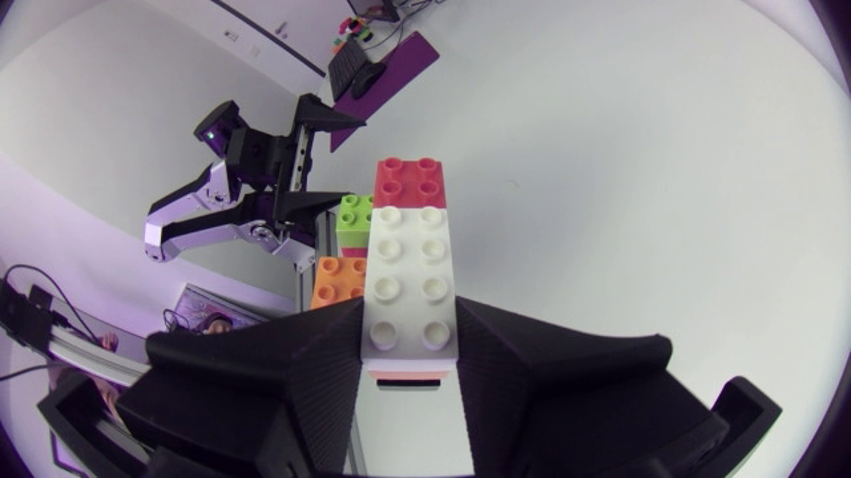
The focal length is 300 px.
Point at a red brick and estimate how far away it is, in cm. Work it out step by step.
Location: (410, 182)
Edge pixels: (375, 183), (443, 183)
Size in pixels = 443 - 375 = 68 px
Actual size ~ 3.1 cm
Depth = focal length * actual size / size in pixels = 300 * 3.1 / 68 = 13.7 cm
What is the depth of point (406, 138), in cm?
52.5
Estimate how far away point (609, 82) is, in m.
0.291
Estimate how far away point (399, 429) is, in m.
0.305
